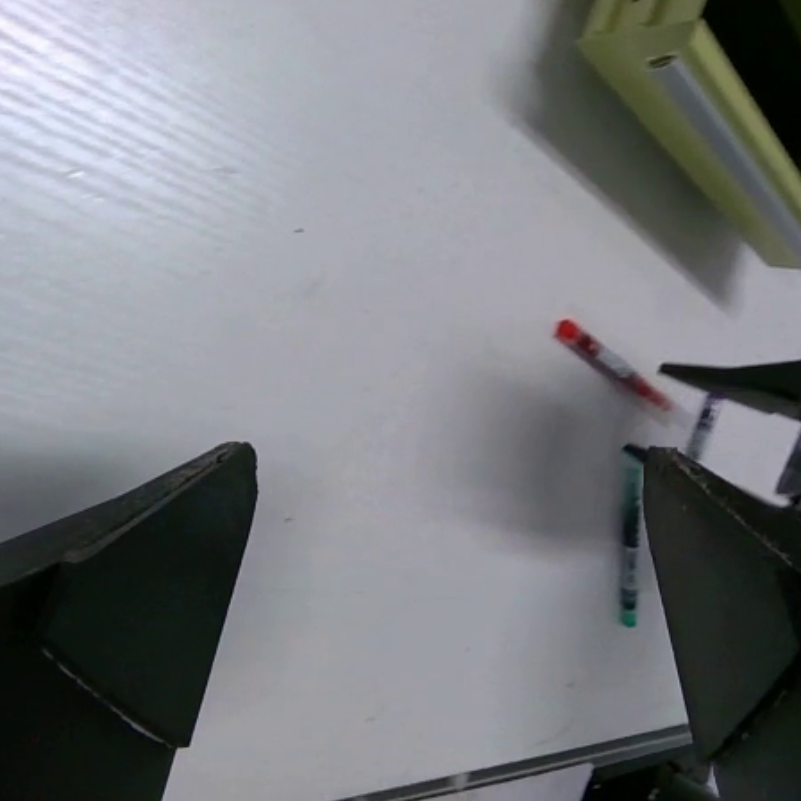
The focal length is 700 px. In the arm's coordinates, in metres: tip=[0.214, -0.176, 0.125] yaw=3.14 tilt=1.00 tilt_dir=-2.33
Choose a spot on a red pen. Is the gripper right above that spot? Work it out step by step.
Red pen: at (601, 358)
Where the gripper would land: (198, 379)
Offset right in the image ≈ 0.214 m
Offset up in the image ≈ -0.022 m (measured parallel to the ground, though from here the point appears above the landing spot)
Image right, in the arm's axes = (cos(yaw), sin(yaw)) = (cos(3.14), sin(3.14)) = (-1.000, 0.002)
Image up, in the arm's axes = (-sin(yaw), cos(yaw)) = (-0.002, -1.000)
Move = offset right * image right + offset up * image up = 0.214 * (-1.000, 0.002) + (-0.022) * (-0.002, -1.000) = (-0.214, 0.022) m
New position = tip + move = (0.214, -0.176) + (-0.214, 0.022) = (0.000, -0.154) m
Length of the move = sqrt((-0.214)^2 + 0.022^2) = 0.215 m
Lined up (within 0.02 m)? 0.215 >= 0.02, so no
